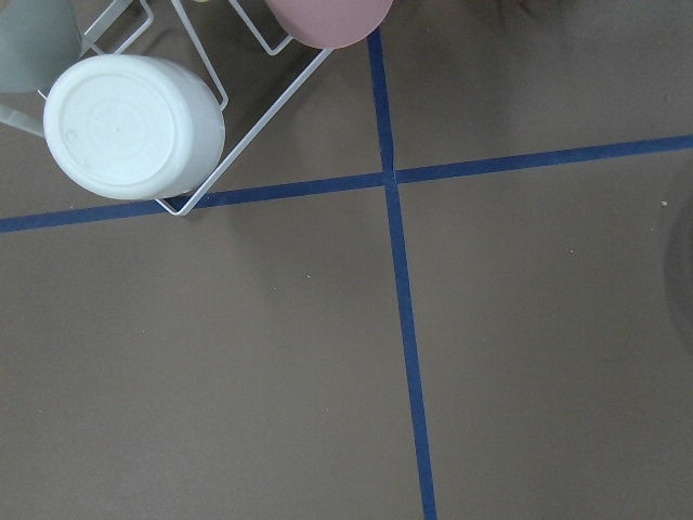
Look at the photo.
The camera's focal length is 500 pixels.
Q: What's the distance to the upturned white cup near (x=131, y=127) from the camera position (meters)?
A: About 0.200 m
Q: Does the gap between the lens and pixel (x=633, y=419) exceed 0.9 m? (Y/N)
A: N
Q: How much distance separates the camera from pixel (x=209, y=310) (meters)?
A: About 0.365 m
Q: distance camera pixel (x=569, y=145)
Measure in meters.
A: About 0.362 m
